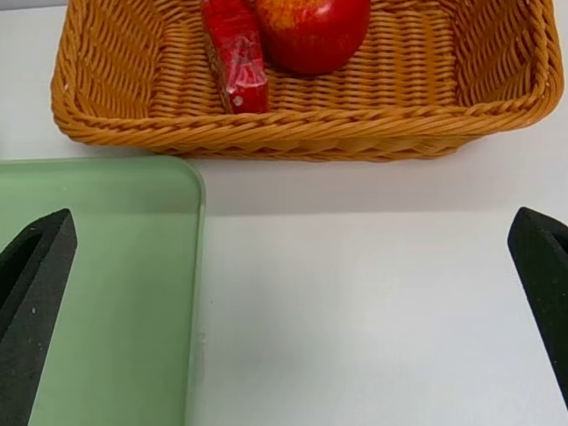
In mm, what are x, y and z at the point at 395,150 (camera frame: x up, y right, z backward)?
(41, 73, -390)

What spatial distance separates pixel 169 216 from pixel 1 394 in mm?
323

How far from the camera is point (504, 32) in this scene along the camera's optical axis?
375 mm

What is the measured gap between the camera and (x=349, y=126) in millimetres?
321

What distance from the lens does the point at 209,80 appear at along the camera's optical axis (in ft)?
1.43

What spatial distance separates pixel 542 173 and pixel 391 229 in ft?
0.38

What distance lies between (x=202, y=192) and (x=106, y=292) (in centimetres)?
9.5

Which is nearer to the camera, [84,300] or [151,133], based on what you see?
[151,133]

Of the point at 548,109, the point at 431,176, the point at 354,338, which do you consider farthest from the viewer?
the point at 431,176

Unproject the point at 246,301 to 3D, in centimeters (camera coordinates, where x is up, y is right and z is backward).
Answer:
(-5.8, -2.5, -37.1)

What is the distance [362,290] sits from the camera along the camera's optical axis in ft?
1.22

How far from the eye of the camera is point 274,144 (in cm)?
38.3

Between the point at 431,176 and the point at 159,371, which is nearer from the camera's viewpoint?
the point at 159,371

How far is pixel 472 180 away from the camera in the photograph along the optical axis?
0.41 m

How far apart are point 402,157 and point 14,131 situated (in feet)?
0.98

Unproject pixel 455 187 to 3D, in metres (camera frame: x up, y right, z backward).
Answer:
(0.017, 0.118, -0.408)

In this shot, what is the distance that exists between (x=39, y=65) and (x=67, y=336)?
0.808 feet

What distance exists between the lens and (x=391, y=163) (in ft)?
1.37

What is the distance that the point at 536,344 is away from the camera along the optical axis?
355mm

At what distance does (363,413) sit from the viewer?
33.6 cm

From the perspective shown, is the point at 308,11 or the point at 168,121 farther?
the point at 308,11

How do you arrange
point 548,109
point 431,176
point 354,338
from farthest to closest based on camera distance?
point 431,176 > point 354,338 > point 548,109

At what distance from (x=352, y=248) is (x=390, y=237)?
1.04 inches
